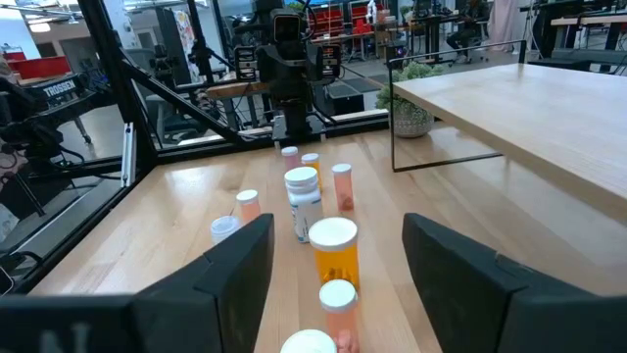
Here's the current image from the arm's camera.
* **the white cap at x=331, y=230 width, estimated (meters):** 0.043
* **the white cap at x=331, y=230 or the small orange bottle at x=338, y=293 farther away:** white cap
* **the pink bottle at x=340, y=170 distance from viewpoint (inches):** 16.8
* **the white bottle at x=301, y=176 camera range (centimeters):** 36.9
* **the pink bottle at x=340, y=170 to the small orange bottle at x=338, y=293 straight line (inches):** 8.7
